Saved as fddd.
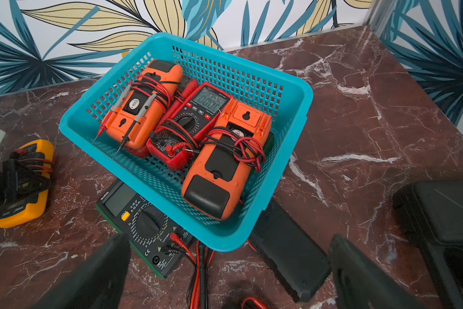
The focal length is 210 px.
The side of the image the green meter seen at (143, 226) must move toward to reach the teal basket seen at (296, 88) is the right.
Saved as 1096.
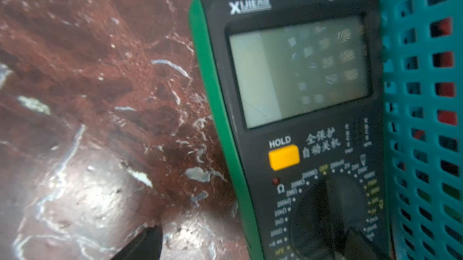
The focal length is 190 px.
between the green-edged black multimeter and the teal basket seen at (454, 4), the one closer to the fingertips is the green-edged black multimeter.
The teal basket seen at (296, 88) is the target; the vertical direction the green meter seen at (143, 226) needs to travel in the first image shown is up.
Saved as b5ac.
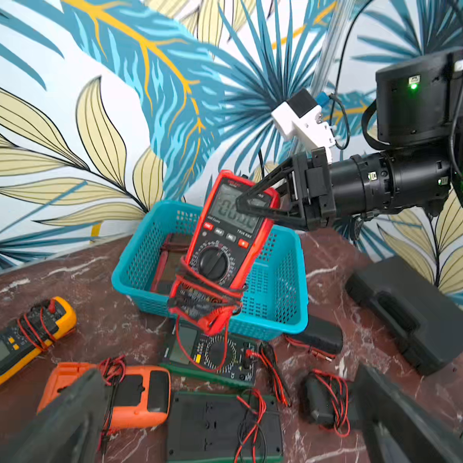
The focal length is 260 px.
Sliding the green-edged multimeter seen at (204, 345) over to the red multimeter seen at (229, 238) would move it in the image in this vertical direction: up.
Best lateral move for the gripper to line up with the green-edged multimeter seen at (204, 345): left.
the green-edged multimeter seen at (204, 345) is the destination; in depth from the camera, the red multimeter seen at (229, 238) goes farther
